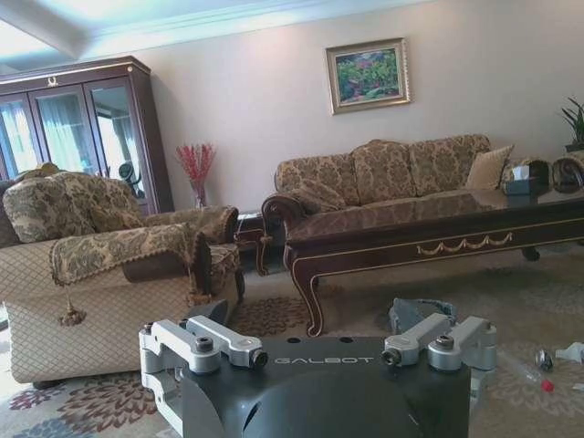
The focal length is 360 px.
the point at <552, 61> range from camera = 3.476 m
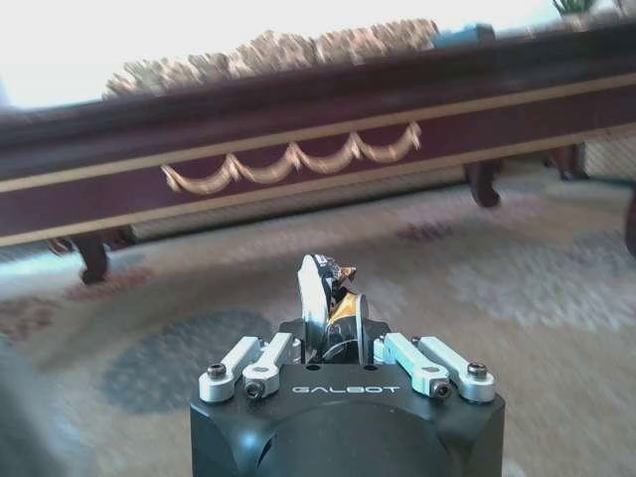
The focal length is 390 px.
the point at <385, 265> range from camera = 1.107 m
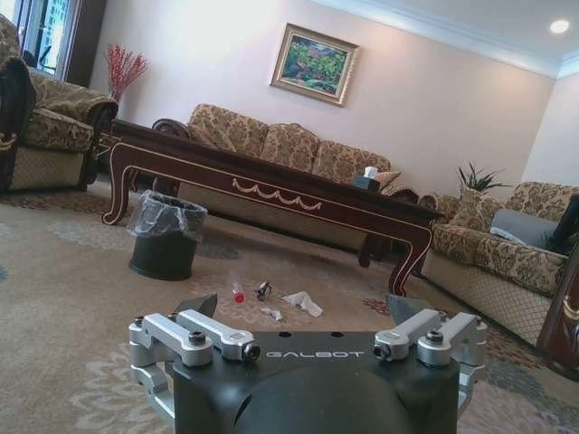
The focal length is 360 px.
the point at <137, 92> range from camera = 3.605 m
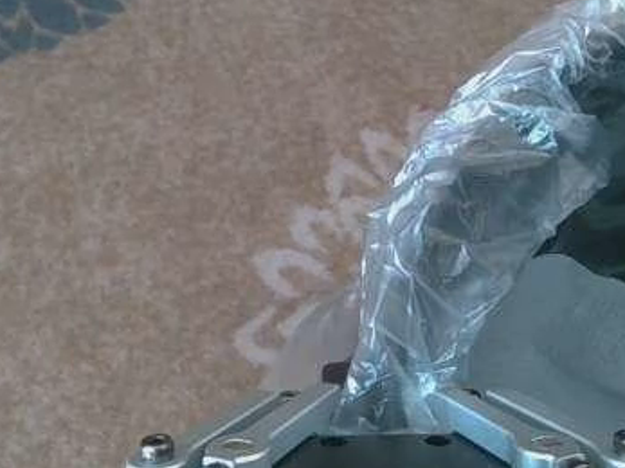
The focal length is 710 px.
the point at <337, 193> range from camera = 0.544 m
